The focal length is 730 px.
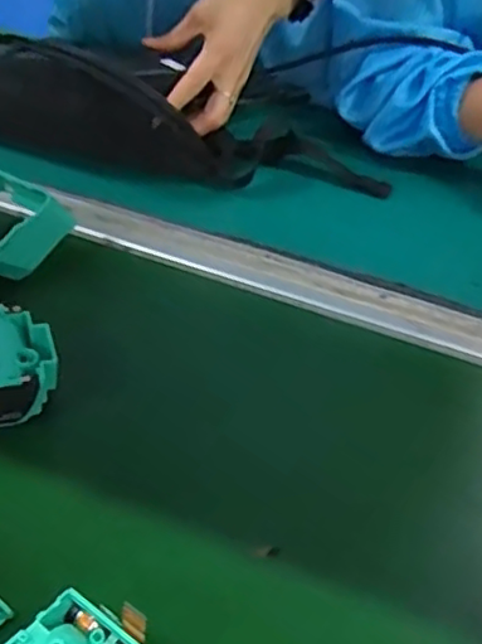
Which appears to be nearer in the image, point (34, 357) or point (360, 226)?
point (34, 357)

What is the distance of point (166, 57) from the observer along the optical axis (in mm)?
671

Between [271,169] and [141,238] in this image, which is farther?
[271,169]

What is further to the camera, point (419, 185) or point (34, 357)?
point (419, 185)

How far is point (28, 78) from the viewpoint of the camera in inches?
26.32

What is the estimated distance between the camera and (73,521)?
39.8 cm

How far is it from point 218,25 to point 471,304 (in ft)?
1.041

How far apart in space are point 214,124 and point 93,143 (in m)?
0.112

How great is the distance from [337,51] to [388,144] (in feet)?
0.379

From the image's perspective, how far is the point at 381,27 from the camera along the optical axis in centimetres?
74.1

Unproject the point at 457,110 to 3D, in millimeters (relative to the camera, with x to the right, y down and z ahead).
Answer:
(196, -186, 710)

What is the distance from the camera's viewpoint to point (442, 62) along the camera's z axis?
27.68 inches

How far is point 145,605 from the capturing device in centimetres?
36.9

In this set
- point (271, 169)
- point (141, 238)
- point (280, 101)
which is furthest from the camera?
point (280, 101)

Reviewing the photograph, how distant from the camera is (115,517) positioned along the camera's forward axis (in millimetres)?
400

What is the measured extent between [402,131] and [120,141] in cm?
26.0

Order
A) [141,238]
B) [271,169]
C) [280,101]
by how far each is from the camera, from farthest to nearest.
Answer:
[280,101] → [271,169] → [141,238]

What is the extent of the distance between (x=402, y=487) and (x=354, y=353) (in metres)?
0.138

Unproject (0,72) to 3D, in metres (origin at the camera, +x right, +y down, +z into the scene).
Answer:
(-0.205, -0.207, 0.662)

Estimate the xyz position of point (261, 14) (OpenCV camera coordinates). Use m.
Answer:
(0.016, -0.257, 0.680)

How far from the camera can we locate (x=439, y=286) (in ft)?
2.048

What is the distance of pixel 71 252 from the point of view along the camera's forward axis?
1.891ft

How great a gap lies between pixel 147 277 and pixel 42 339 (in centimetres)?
12.8
